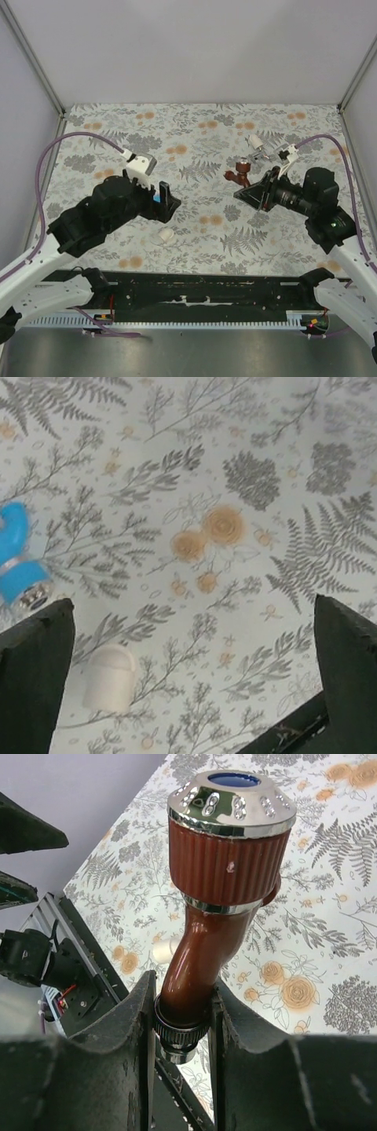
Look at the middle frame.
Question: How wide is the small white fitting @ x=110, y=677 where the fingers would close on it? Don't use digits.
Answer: Four centimetres

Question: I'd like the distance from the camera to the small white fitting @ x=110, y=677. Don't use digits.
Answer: Thirty-two centimetres

